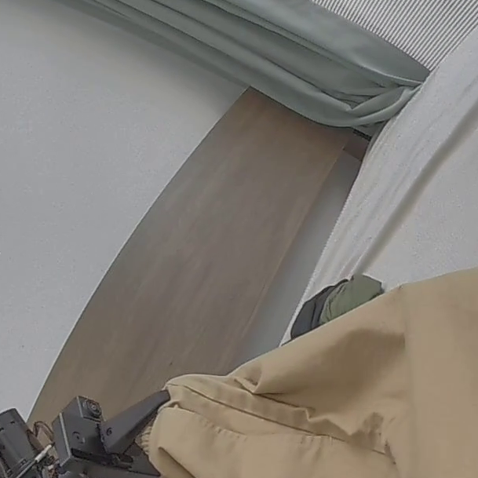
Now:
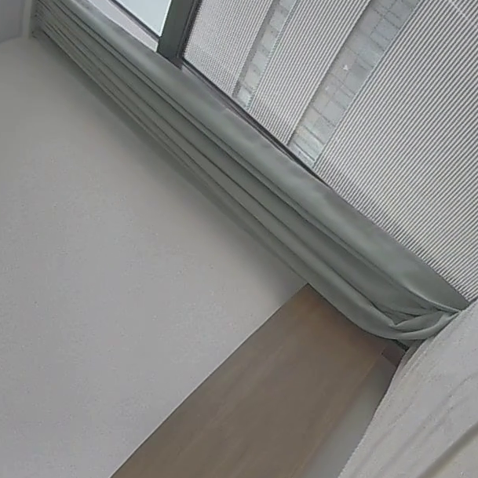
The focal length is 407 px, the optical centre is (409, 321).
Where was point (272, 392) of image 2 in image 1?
[228, 203]
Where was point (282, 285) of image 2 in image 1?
[221, 94]
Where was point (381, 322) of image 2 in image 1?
[336, 109]
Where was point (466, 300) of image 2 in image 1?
[428, 68]
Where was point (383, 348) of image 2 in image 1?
[344, 142]
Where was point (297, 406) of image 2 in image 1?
[258, 214]
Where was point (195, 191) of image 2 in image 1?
[108, 25]
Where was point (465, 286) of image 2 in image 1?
[426, 55]
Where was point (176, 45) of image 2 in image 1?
out of view
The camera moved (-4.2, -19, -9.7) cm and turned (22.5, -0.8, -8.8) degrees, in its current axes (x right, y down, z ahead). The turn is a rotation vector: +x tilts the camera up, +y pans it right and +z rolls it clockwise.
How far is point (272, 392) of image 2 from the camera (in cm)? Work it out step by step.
Match in image 1: (228, 203)
Lens distortion: too large to triangulate
Depth by eye: about 122.9 cm
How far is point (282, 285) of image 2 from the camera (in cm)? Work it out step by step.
Match in image 1: (221, 94)
Lens distortion: too large to triangulate
Depth by eye: about 149.9 cm
